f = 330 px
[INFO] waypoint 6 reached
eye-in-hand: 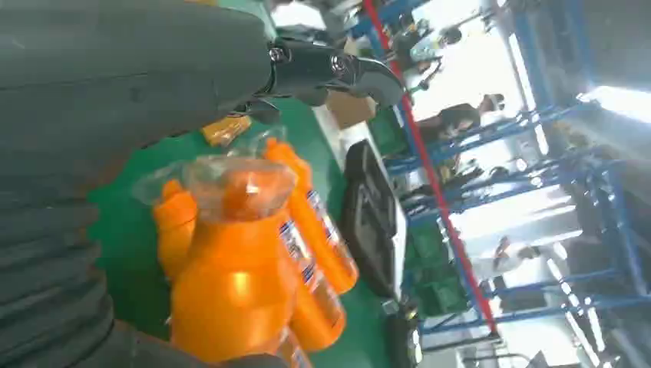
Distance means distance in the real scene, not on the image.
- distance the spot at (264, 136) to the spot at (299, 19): 0.62m.
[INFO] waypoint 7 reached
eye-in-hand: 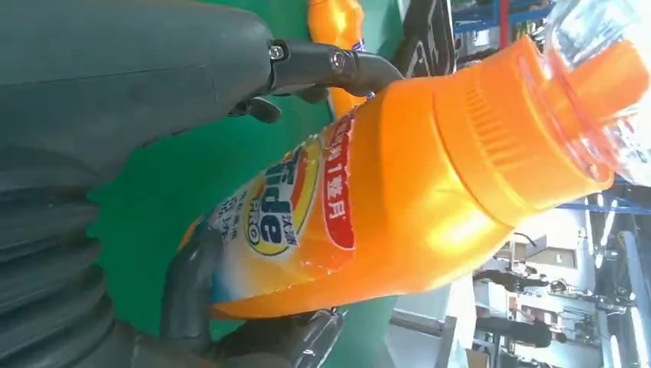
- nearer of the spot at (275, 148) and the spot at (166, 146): The spot at (166, 146).
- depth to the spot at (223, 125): 0.34m.
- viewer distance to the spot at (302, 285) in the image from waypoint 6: 0.42m.
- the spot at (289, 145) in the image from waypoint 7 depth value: 0.42m.
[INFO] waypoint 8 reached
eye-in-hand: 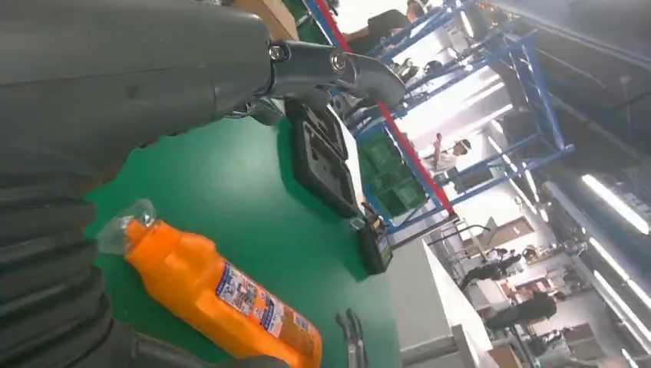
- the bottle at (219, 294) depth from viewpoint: 0.35m.
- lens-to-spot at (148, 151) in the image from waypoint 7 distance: 0.27m.
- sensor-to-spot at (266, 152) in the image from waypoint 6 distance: 0.53m.
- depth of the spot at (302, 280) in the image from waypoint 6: 0.42m.
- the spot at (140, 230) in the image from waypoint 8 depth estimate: 0.33m.
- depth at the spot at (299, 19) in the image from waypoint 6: 0.99m.
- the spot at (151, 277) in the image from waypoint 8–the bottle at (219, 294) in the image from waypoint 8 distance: 0.07m.
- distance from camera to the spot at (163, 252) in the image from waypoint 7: 0.29m.
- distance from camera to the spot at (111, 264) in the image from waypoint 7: 0.25m.
